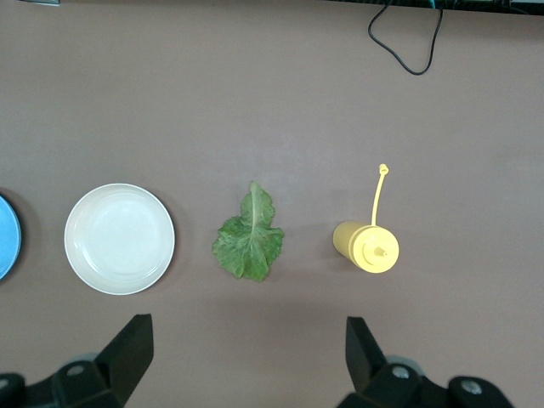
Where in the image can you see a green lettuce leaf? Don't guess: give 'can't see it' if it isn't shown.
(249, 242)
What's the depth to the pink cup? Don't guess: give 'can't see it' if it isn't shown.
can't see it
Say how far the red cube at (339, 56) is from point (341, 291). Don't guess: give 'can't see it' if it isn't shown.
can't see it
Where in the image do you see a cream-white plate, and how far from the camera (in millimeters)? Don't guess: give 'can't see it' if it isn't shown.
(119, 239), 595 millimetres
